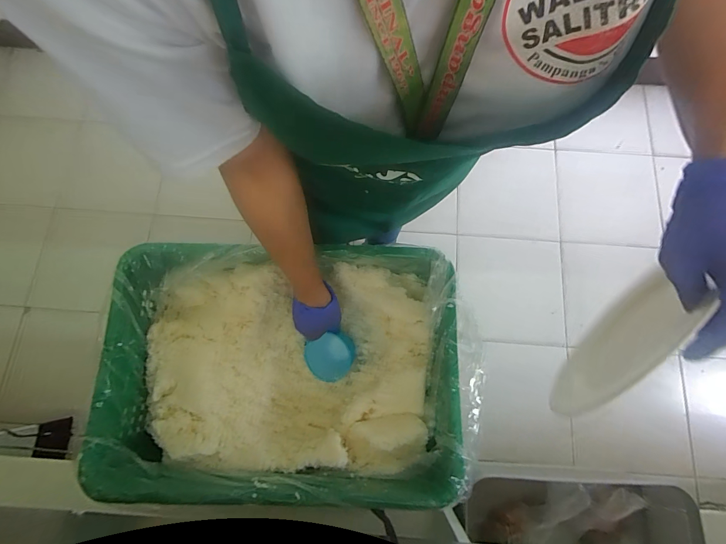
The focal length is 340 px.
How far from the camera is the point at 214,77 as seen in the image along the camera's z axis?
206 millimetres

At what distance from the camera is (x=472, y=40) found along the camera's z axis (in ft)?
0.611

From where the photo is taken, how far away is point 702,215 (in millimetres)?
259

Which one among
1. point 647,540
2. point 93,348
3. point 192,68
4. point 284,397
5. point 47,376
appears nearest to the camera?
point 192,68

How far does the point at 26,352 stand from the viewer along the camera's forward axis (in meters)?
1.308

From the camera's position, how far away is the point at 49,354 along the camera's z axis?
142.2 cm

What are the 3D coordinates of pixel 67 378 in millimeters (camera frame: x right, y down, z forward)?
(-1313, 476, 1521)

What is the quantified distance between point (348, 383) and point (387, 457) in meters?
0.143

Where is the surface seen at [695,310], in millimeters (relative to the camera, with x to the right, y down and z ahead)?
(271, 31, 278)

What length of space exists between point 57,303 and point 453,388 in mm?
1637

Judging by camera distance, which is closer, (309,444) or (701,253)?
(701,253)

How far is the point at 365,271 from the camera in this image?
1.833 ft

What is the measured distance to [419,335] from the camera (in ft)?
1.756

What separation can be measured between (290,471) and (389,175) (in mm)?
455

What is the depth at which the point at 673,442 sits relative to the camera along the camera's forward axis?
1190 millimetres

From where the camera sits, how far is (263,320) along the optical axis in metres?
0.569

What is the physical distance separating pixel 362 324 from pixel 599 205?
3.693ft

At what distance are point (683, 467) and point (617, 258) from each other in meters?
0.736

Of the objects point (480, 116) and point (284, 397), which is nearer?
point (480, 116)

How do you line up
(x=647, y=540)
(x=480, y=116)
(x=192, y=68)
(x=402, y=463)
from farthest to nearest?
(x=647, y=540) > (x=402, y=463) > (x=480, y=116) > (x=192, y=68)

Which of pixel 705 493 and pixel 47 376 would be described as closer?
pixel 705 493

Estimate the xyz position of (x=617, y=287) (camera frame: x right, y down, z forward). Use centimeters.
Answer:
(84.9, 5.2, 113.6)

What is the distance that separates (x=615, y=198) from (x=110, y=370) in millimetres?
1514
